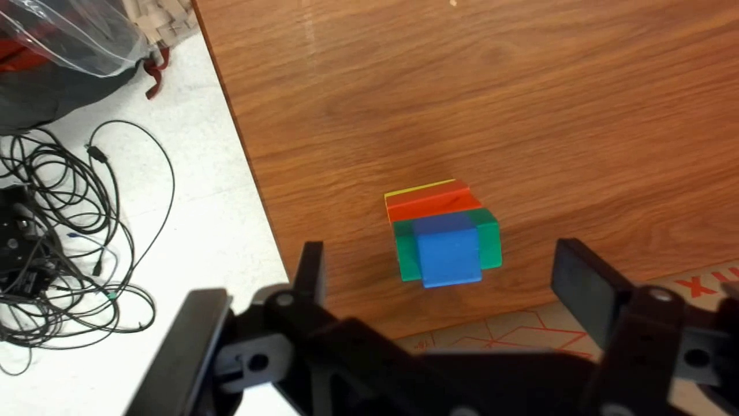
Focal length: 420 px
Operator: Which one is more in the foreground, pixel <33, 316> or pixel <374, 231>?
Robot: pixel <374, 231>
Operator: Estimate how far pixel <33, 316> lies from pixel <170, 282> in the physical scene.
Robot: 0.406 m
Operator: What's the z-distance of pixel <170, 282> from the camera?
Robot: 1.206 m
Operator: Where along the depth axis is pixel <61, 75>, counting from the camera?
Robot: 0.839 m
